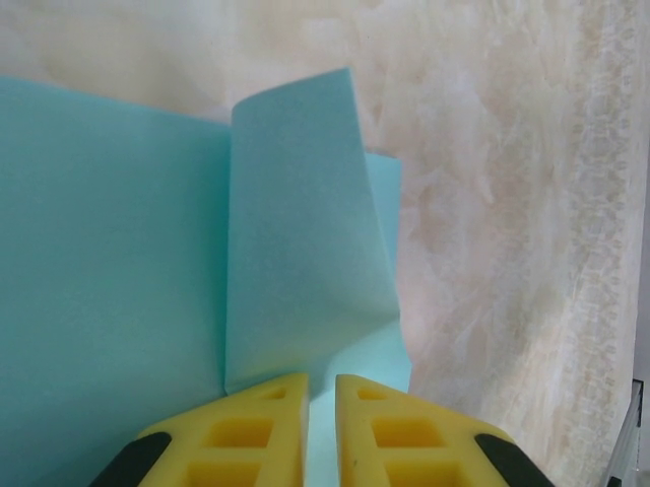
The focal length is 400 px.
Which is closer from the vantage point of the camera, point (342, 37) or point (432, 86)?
point (342, 37)

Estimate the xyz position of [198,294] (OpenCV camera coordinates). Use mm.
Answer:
(-23, 9, 78)

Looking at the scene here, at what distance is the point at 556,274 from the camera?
0.817 ft

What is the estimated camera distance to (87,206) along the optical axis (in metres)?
0.063

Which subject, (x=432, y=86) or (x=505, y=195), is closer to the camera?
(x=432, y=86)

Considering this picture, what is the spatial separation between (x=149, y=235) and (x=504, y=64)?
0.166 meters

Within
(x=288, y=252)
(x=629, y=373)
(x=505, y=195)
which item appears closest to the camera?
(x=288, y=252)

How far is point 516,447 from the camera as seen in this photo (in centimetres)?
6.1

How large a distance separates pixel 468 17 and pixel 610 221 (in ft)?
1.006

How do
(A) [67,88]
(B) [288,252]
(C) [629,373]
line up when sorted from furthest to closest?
(C) [629,373], (B) [288,252], (A) [67,88]

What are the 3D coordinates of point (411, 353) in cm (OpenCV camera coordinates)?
(3.2, 3.6, 13.6)

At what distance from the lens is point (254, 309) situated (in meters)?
0.081

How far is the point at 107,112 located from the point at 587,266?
346mm

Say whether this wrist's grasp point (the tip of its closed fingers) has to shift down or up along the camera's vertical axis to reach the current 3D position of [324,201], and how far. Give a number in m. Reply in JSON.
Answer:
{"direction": "up", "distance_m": 0.043}

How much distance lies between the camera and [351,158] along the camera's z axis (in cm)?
8.2

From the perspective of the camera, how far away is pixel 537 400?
9.62 inches

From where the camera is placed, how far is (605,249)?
350 millimetres

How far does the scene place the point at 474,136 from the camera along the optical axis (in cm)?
15.6

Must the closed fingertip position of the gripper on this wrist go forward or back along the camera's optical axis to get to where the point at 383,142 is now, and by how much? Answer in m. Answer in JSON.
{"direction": "forward", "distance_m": 0.022}

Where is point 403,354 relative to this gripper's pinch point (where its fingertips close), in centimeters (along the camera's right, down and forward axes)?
(2.6, 0.0, 3.2)

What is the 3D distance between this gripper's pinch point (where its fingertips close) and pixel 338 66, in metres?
0.080

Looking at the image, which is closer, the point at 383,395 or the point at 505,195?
the point at 383,395

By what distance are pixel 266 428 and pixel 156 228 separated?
0.133 feet

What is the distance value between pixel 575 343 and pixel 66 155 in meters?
0.344

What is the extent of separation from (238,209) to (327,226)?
19mm

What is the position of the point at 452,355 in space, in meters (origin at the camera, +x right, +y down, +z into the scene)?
(0.053, 0.043, 0.157)

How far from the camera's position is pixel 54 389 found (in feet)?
0.204
